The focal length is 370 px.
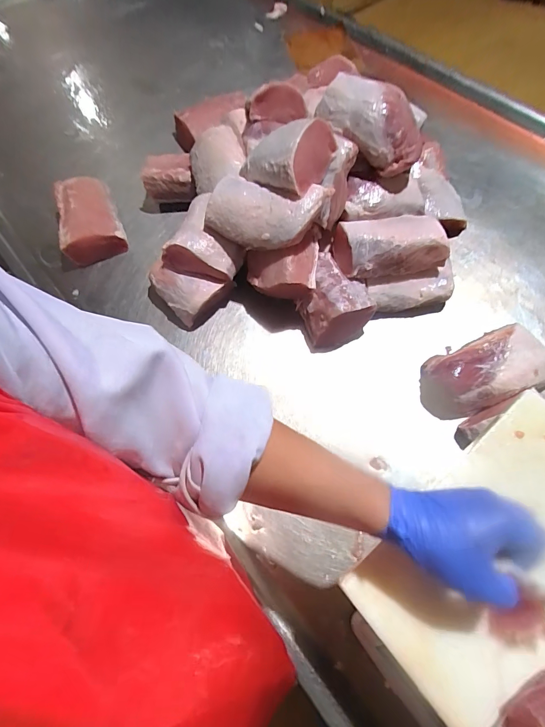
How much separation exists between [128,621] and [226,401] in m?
0.164

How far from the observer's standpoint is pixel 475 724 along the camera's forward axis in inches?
11.83

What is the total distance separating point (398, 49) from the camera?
1.356m

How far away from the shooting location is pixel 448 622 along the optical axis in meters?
0.333

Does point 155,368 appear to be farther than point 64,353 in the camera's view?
Yes

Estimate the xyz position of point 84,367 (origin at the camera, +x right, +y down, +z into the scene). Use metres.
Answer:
(-0.124, 0.003, 0.242)

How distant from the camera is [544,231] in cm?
78.3

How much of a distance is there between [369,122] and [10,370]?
70.5 cm

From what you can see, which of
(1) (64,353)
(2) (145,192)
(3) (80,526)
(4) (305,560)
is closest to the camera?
(3) (80,526)

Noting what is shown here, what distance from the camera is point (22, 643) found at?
0.152m

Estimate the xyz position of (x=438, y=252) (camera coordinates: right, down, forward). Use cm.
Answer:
(28.8, -19.2, 63.9)

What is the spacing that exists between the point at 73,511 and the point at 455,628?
342mm

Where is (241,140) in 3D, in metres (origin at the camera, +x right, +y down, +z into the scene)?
(-0.058, -0.424, 0.700)

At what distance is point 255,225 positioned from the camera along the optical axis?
600 millimetres

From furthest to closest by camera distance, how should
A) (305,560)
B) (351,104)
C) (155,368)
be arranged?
1. (351,104)
2. (305,560)
3. (155,368)

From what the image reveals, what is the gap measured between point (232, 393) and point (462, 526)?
0.730 ft

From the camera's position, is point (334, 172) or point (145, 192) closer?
point (334, 172)

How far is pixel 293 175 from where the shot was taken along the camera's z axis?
568 mm

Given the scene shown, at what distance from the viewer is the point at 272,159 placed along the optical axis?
577 mm

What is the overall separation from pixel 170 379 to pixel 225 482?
0.304 ft

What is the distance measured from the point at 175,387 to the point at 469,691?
1.165 ft

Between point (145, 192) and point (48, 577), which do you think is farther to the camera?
point (145, 192)

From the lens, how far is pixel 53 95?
3.252ft
